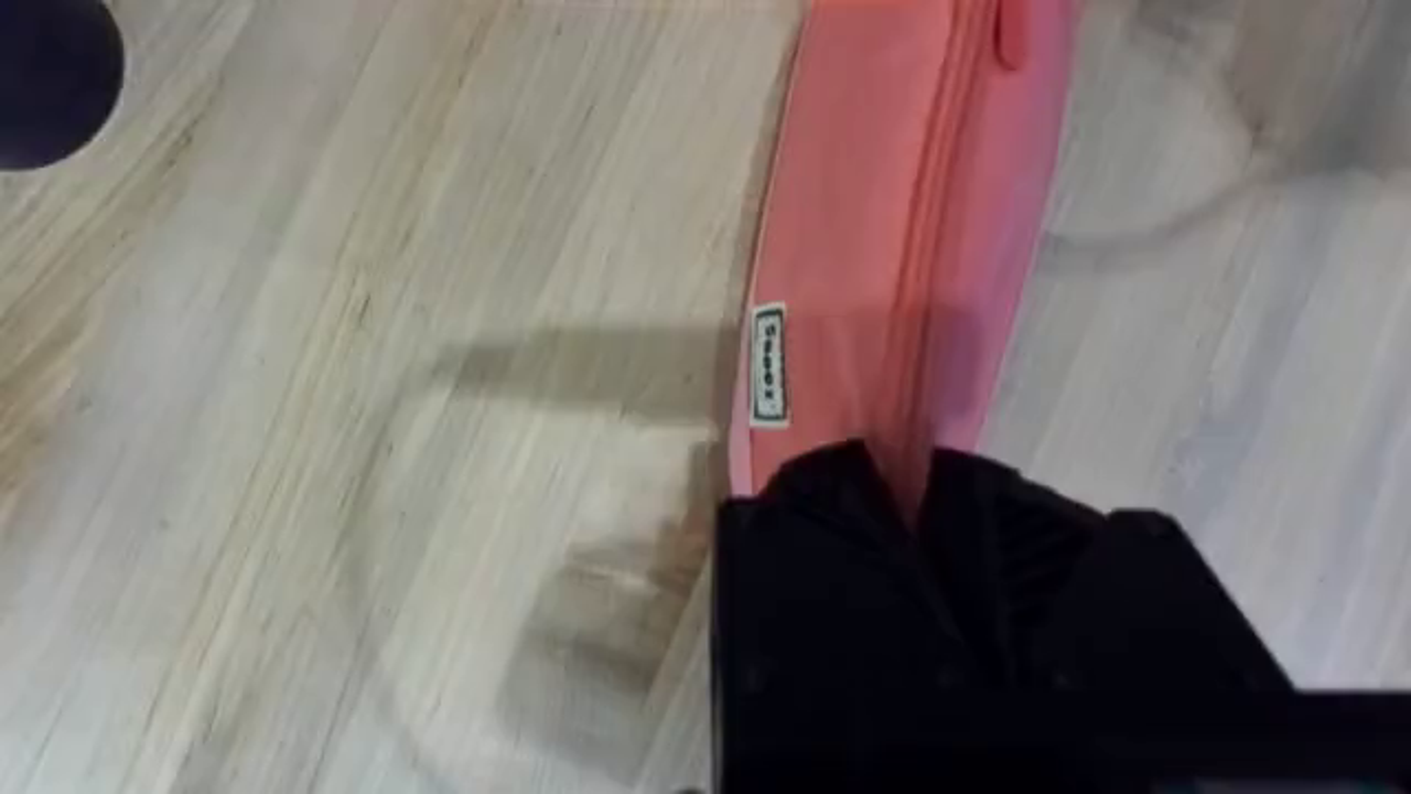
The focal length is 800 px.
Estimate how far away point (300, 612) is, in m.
0.278
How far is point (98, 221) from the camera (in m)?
0.283
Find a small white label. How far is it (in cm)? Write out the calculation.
Position in the image: (768, 365)
Endpoints: (766, 305), (769, 429)
Size in pixels = √((769 - 766)² + (429 - 305)²) = 124 px
True size ≈ 3.3 cm
Depth = focal length · true size / size in pixels = 800 · 3.3 / 124 = 21.3 cm
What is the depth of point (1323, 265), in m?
0.286
